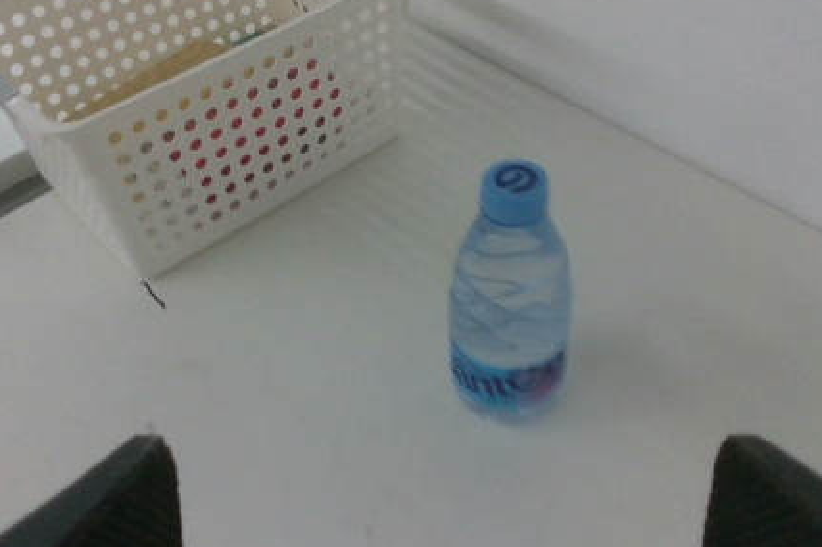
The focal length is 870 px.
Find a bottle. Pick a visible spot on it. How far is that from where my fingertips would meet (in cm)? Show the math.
Where the fingertips would meet: pixel (446, 502), depth ~ 11.9 cm
Bottle: pixel (509, 298), depth ~ 42.4 cm
Forward = object depth - fingertip depth = 42.4 - 11.9 = 30.5 cm
Right of the fingertips ~ 4.8 cm
Down from the fingertips ~ -1.8 cm
Total distance = sqrt(forward**2 + right**2 + down**2) = sqrt(30.5**2 + 4.8**2 + (-1.8)**2) = 30.9 cm
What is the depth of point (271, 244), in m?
0.621
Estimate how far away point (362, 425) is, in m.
0.512
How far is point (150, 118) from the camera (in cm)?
50.7
